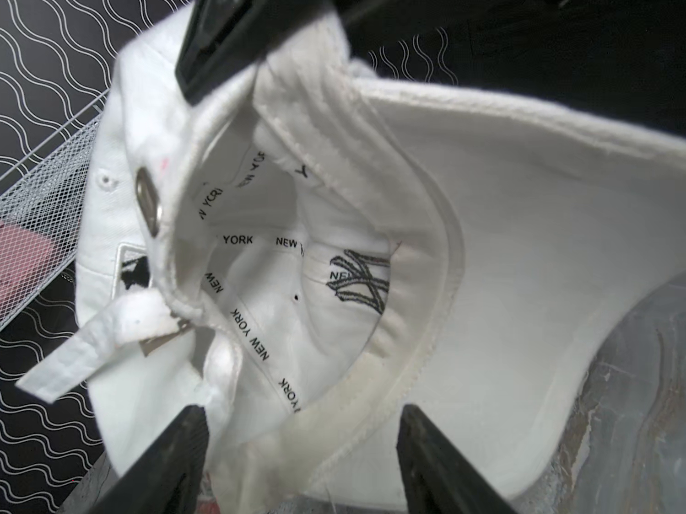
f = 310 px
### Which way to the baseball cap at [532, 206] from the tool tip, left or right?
right

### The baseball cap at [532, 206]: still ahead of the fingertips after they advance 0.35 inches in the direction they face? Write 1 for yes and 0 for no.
1

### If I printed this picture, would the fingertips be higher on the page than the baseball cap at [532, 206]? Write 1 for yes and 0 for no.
0

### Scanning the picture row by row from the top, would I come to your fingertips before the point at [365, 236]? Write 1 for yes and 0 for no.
0

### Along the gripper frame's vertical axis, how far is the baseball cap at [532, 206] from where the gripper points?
2.3 inches up

